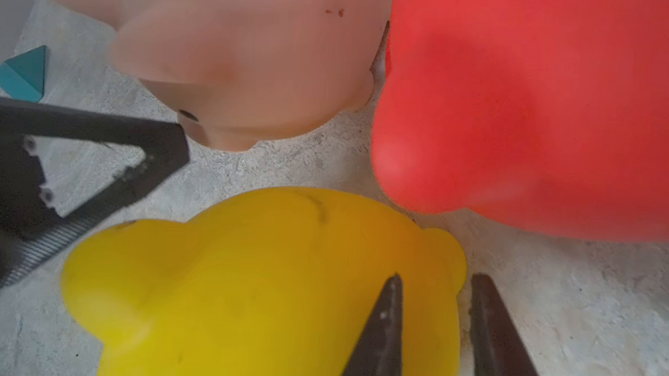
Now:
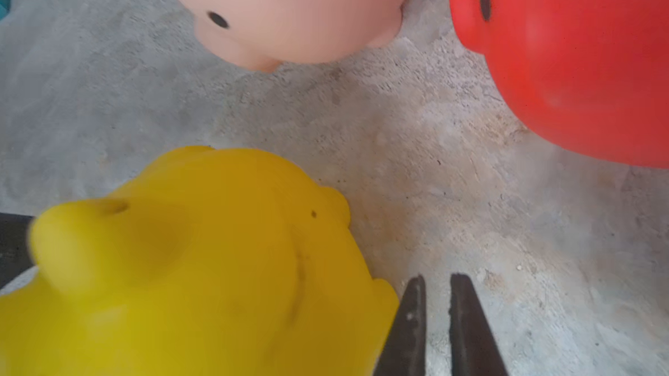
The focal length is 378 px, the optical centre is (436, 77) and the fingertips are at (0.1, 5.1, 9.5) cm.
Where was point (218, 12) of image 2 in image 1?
[186, 110]
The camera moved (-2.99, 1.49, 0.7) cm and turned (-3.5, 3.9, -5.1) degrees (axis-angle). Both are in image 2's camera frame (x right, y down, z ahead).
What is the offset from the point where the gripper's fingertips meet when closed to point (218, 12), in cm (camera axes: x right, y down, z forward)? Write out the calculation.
Same point in image 1: (186, 110)
Lens distortion: small
Without the rotation = (186, 110) rotated by (3.5, -3.9, 5.1) degrees = (147, 63)
Disparity in x = 147 - 218 = -71 px
Pixels from centre = 147 - 436 = -289 px
Depth = (focal length * move right - pixels from centre * move ahead) / disparity = (378 * (-2.99) - (-289) * 0.7) / (-71) = (-1130.22 - (-202.3)) / (-71) = -927.92 / (-71) = 13.1 cm
Right of the camera ~ -7.6 cm
Down from the camera ~ -2.1 cm
Offset = (right, down, depth) - fingertips = (-7.6, -2.1, 13.1) - (0.1, 5.1, 9.5) = (-7.7, -7.2, 3.6) cm
If I closed now, would that point be between the fingertips? no
